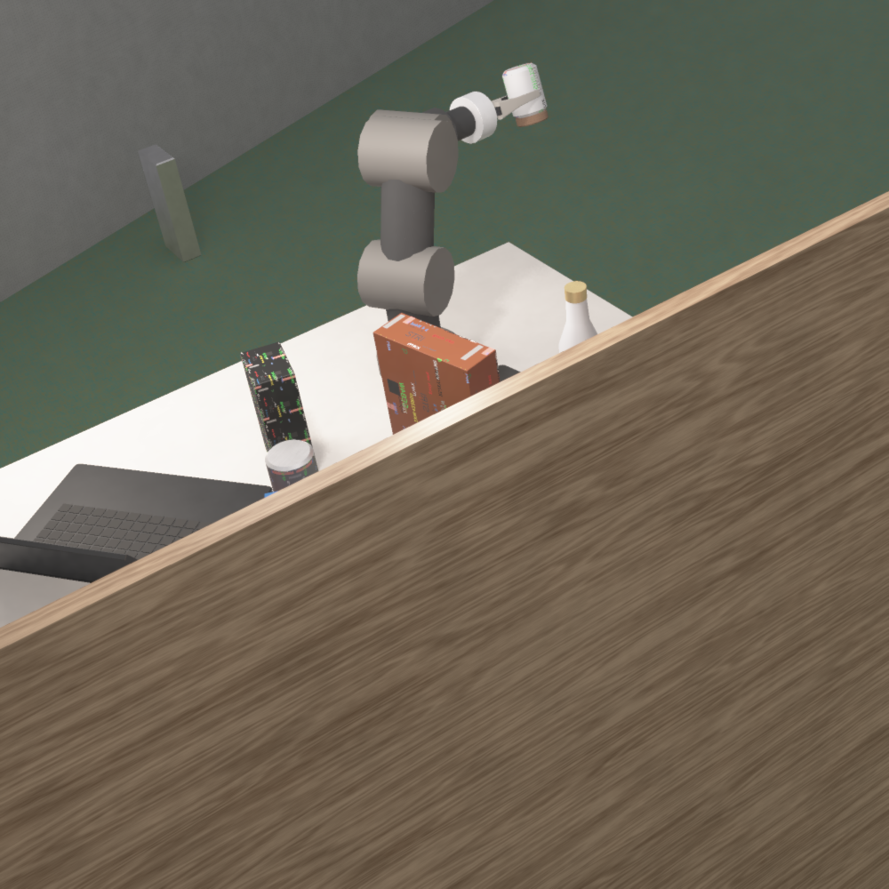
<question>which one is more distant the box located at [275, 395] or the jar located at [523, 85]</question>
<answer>the jar</answer>
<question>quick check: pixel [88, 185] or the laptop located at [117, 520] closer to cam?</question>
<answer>the laptop located at [117, 520]</answer>
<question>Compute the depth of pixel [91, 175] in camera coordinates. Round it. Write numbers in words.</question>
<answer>four hundred fifty centimetres</answer>
